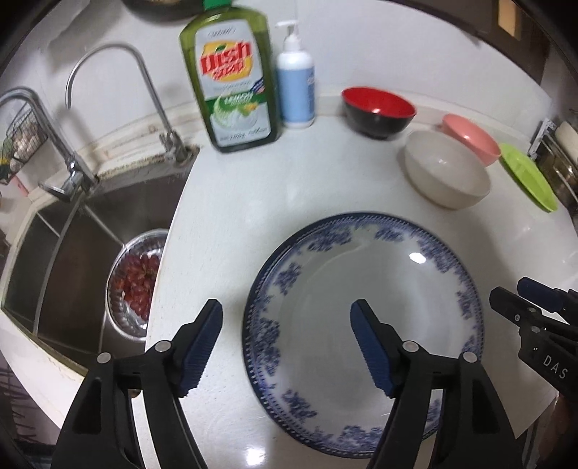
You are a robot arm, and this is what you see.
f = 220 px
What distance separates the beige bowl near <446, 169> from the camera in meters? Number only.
0.241
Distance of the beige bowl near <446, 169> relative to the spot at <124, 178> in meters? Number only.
0.542
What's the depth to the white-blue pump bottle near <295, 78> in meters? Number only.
0.238
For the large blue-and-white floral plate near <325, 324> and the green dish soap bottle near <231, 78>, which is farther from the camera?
green dish soap bottle
